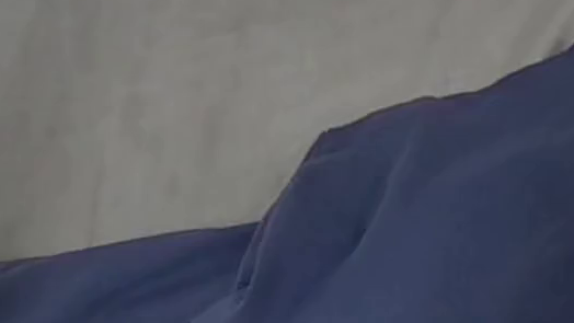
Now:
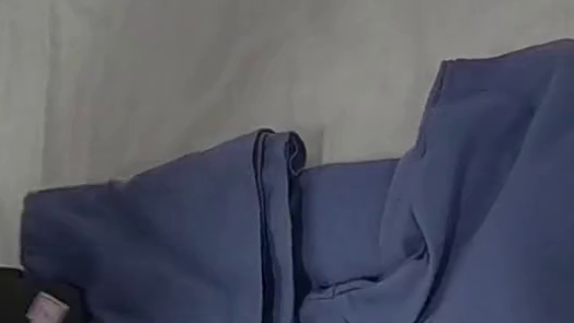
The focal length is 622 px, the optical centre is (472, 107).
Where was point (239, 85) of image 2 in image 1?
[58, 178]
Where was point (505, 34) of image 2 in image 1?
[281, 141]
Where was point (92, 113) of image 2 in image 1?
out of view
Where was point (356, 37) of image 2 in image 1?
[158, 139]
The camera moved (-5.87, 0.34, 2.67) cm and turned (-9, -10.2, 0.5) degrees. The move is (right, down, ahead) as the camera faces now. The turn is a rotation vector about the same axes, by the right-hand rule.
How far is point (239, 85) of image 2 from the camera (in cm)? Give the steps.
In image 1: (58, 178)
Lens distortion: too large to triangulate
Depth ≈ 35.5 cm
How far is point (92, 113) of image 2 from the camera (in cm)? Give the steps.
In image 1: out of view, so can't triangulate
Depth ≈ 40.3 cm
